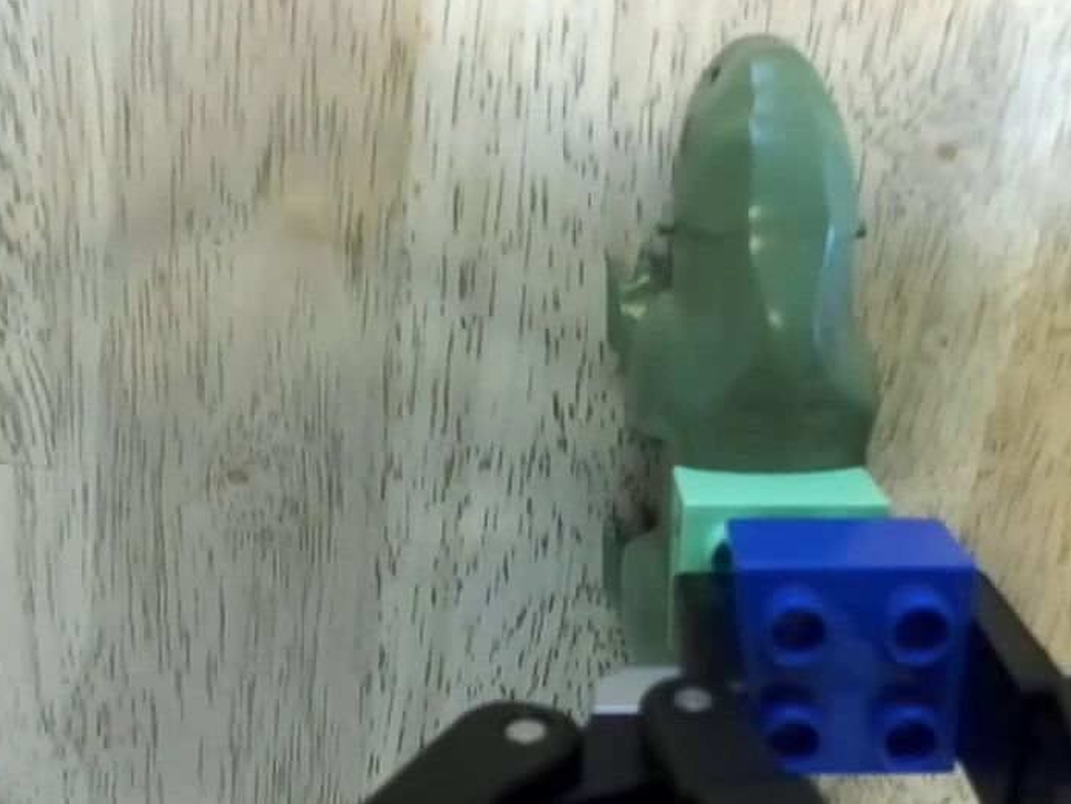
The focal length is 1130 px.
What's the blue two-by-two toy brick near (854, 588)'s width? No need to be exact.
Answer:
0.03 meters.
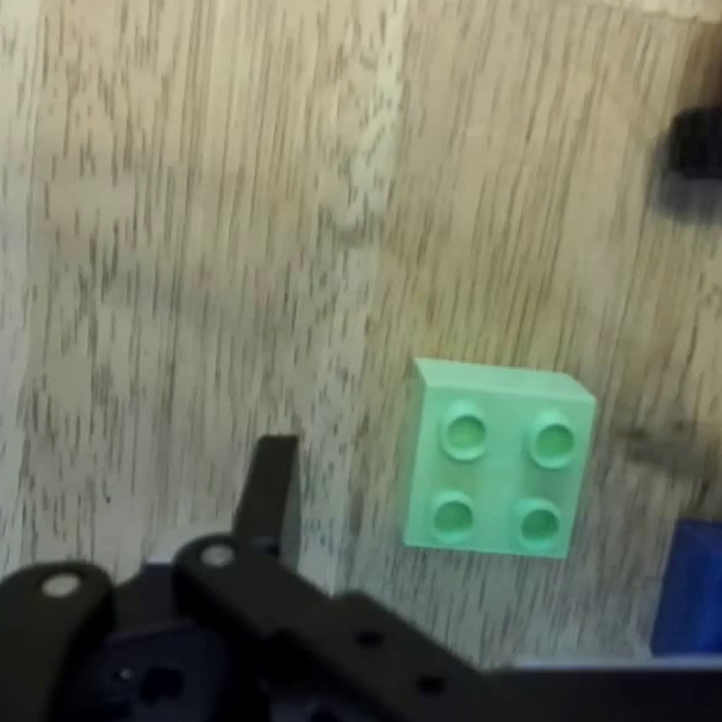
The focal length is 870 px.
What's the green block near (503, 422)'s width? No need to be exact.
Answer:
0.03 meters.
